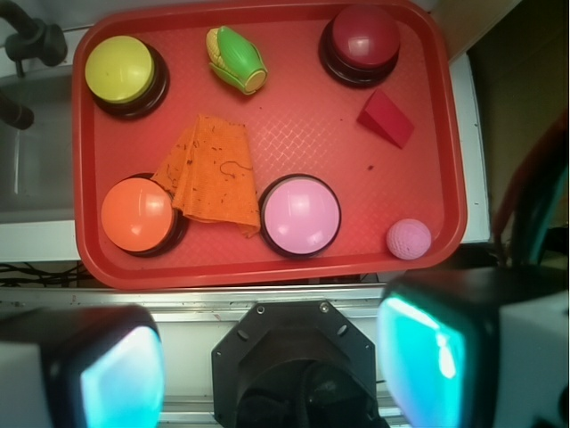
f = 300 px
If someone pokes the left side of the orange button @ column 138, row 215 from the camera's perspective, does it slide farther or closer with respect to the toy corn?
closer
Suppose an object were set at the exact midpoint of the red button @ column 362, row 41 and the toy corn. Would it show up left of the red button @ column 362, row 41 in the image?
yes
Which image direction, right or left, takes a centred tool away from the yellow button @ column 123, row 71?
right
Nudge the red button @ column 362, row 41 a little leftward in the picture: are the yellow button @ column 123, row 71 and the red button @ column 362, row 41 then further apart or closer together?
closer together
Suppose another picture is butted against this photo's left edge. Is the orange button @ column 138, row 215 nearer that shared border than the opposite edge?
yes
